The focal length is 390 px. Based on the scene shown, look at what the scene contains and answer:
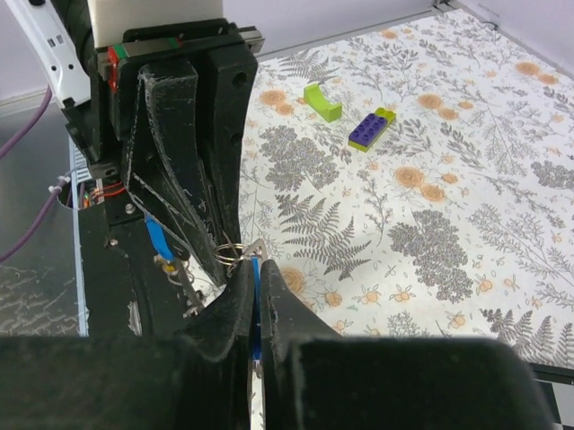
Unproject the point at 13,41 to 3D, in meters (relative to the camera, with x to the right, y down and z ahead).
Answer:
(-0.491, -0.311, 0.660)

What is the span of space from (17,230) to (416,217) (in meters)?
0.553

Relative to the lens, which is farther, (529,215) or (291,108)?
(291,108)

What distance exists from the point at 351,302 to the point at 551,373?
196 mm

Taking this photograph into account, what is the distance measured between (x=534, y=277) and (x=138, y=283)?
0.468 m

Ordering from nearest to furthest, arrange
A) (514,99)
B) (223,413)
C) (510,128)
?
1. (223,413)
2. (510,128)
3. (514,99)

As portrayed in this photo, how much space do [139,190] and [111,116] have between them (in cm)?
5.1

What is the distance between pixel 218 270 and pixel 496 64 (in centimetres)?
72.6

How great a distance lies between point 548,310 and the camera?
43.9 centimetres

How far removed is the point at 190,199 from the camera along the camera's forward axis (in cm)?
18.9

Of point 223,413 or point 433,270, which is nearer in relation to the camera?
point 223,413

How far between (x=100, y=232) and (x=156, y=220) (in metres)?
0.342

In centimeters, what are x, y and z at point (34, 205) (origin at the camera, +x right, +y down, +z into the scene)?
(-37.8, -1.5, 55.4)

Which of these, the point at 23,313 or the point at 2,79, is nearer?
the point at 23,313

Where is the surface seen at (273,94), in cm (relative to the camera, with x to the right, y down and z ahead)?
(-2.5, -21.4, 69.4)

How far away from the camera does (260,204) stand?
0.541 m

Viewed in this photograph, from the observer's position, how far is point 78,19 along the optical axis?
0.186 m

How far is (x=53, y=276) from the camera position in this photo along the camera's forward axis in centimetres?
47.5

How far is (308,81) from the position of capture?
0.715 metres

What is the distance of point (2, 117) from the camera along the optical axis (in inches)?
27.17

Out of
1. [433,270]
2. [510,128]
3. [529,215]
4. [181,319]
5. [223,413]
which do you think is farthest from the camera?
[510,128]

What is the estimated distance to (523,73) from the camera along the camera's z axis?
2.317 feet

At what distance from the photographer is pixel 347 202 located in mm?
540
